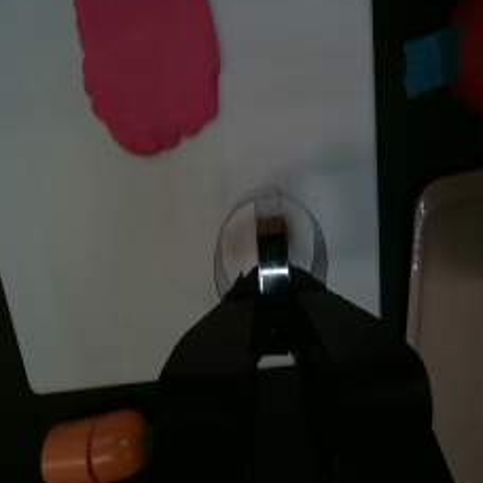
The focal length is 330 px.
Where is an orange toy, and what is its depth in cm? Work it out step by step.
Pixel: (94, 448)
Opposite edges: (41, 461), (145, 440)
Size in pixels = √((145 - 41)² + (461 - 440)²) = 106 px
True size ≈ 7.8 cm
Distance from the camera = focal length · true size / size in pixels = 330 · 7.8 / 106 = 24.3 cm
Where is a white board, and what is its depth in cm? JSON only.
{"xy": [303, 100], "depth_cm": 20.5}
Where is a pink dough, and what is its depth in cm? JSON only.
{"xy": [149, 62], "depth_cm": 20.3}
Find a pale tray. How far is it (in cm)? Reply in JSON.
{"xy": [481, 270], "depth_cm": 22.6}
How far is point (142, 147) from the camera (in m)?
0.22
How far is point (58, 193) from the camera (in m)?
0.23
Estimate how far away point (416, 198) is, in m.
0.22
